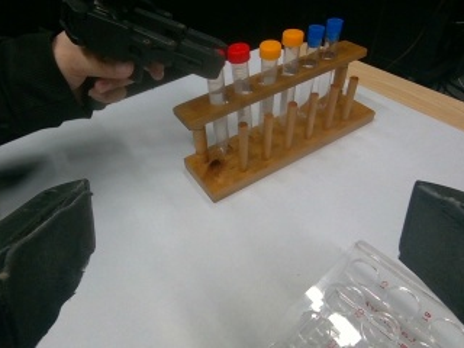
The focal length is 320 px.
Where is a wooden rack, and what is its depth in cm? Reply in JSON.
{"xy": [267, 147], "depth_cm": 33.4}
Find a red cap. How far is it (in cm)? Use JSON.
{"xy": [238, 50], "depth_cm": 28.4}
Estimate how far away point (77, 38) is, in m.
0.249
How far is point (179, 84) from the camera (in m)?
0.522
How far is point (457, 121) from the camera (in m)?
0.421
